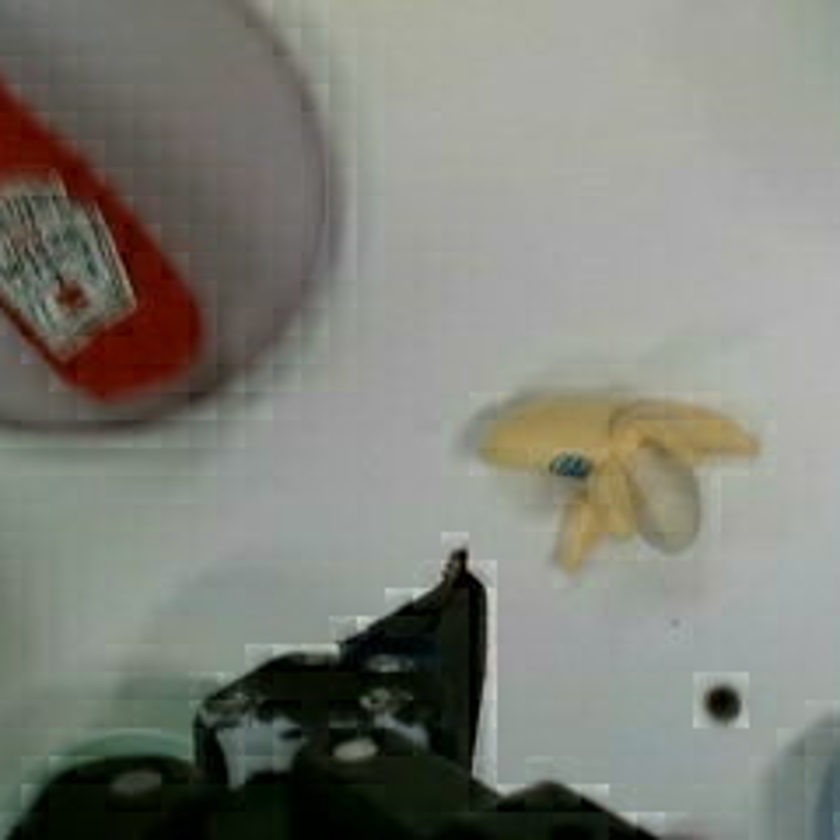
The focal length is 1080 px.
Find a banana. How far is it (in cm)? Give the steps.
Position in the image: (617, 460)
Opposite edges: (617, 393), (617, 537)
Apparent size = 537 - 393 = 144 px
Physical size ≈ 6.7 cm
Depth = focal length * physical size / apparent size = 1080 * 6.7 / 144 = 50.2 cm
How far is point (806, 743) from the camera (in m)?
0.502
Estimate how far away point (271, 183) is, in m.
0.488
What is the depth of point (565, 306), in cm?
50.8
